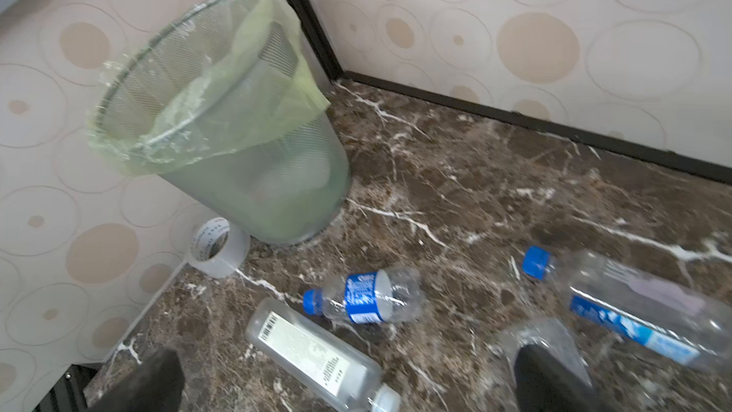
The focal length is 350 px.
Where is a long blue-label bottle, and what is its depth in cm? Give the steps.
Location: (640, 317)
Edge pixels: (619, 334), (644, 272)
Span in pixels = sqrt((644 - 619)^2 + (334 - 272)^2) = 67 px
True span ≈ 5.8 cm
Distance from the camera = focal length * true span / span in pixels = 350 * 5.8 / 67 = 30.3 cm
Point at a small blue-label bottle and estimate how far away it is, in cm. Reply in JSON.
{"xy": [363, 296], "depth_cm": 40.8}
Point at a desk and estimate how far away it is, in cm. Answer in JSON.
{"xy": [494, 183], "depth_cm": 48.3}
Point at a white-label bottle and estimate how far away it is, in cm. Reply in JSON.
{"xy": [315, 354], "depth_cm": 39.2}
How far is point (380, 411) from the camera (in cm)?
35.3
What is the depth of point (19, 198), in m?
0.485
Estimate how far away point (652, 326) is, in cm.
29.7
